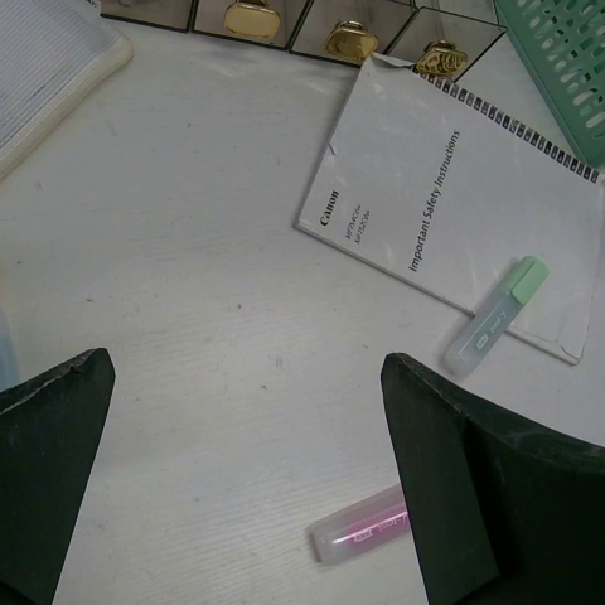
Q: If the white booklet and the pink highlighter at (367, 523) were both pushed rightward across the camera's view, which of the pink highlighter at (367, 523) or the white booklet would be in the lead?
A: the white booklet
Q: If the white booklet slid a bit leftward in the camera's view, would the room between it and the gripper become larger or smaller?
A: smaller
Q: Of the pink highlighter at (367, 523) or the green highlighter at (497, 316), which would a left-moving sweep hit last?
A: the pink highlighter
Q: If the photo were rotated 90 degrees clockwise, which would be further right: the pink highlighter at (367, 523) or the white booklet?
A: the white booklet
